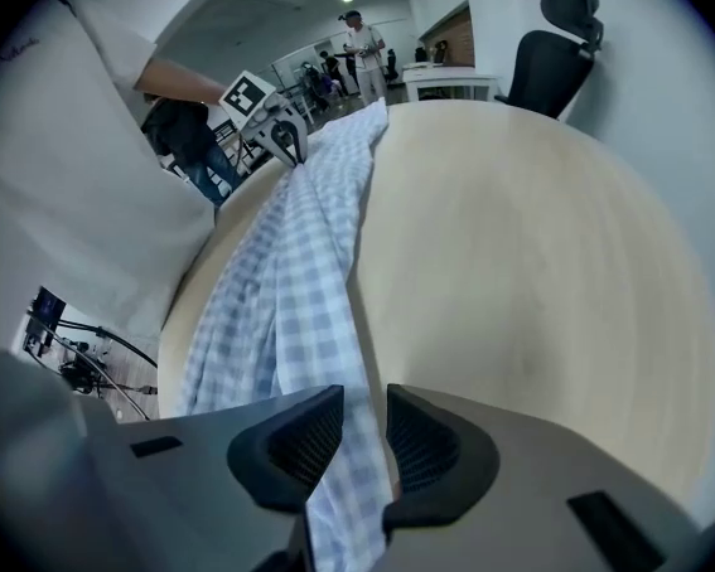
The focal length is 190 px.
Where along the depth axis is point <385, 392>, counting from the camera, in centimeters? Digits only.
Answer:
12.4
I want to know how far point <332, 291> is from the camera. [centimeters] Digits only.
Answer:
17.7
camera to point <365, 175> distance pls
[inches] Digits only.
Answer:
10.4
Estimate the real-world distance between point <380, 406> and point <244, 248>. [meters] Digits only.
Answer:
0.267
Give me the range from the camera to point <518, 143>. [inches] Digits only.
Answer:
9.0
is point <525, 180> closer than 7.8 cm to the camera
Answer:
no
